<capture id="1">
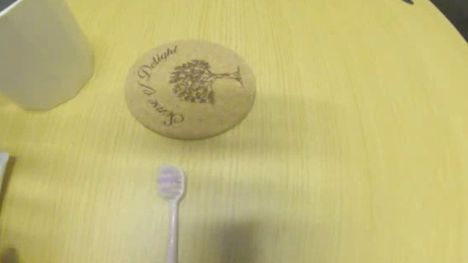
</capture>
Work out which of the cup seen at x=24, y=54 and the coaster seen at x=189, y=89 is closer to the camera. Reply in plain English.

Comparing the cup seen at x=24, y=54 with the coaster seen at x=189, y=89, the nearer to the camera is the cup.

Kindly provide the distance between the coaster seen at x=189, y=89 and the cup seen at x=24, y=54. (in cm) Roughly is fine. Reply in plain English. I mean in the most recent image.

The Euclidean distance from the coaster seen at x=189, y=89 to the cup seen at x=24, y=54 measures 11 cm.

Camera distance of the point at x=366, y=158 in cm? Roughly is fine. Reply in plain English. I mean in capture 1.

Measured from the camera, the point at x=366, y=158 is 18 cm away.

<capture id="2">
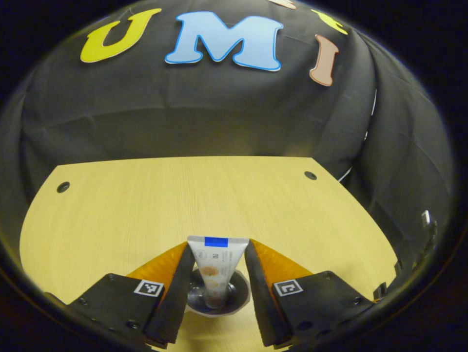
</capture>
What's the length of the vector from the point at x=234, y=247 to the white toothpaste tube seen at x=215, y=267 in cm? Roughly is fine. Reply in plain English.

Straight-line distance, the point at x=234, y=247 to the white toothpaste tube seen at x=215, y=267: 3 cm.

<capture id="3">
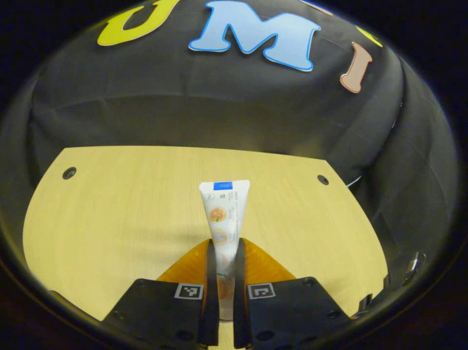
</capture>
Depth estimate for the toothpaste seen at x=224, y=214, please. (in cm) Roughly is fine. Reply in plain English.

The estimated depth of the toothpaste seen at x=224, y=214 from the camera is 11 cm.

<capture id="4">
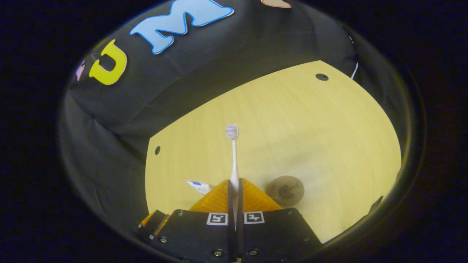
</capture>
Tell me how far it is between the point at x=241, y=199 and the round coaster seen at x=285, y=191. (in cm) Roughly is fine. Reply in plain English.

The direct distance between the point at x=241, y=199 and the round coaster seen at x=285, y=191 works out to 17 cm.

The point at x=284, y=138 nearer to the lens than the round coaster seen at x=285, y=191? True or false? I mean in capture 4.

False

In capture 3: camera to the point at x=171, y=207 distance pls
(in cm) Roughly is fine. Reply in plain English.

By my estimate, the point at x=171, y=207 is 31 cm from the camera.

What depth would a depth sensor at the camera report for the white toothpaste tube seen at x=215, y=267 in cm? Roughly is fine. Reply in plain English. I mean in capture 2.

The distance from the camera to the white toothpaste tube seen at x=215, y=267 is 12 cm.

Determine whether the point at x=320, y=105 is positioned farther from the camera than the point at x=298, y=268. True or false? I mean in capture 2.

True

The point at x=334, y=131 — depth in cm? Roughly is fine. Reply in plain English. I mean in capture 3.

The point at x=334, y=131 has a depth from the camera of 53 cm.

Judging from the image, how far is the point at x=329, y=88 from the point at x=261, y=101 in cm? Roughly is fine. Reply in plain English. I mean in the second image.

Measured point to point, the point at x=329, y=88 and the point at x=261, y=101 are 35 cm apart.

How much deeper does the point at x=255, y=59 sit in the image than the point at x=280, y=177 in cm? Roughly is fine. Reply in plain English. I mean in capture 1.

From the camera, the point at x=255, y=59 is more distant than the point at x=280, y=177 by 4 cm.

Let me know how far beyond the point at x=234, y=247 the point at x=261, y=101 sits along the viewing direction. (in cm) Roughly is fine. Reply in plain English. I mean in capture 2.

Depth-wise, the point at x=261, y=101 exceeds the point at x=234, y=247 by 35 cm.

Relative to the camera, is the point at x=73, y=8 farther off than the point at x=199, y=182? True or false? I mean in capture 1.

True

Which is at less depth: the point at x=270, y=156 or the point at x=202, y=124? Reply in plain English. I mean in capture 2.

Of the point at x=270, y=156 and the point at x=202, y=124, the camera is closer to the point at x=202, y=124.

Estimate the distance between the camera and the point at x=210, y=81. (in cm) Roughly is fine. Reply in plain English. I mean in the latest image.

Seen from the camera, the point at x=210, y=81 lies at a depth of 42 cm.

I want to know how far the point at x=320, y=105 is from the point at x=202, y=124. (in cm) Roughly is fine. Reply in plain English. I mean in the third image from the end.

The 3D distance between the point at x=320, y=105 and the point at x=202, y=124 comes to 49 cm.

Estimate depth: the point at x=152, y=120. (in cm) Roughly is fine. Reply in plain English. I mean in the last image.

Along the camera's viewing axis, the point at x=152, y=120 is 52 cm out.

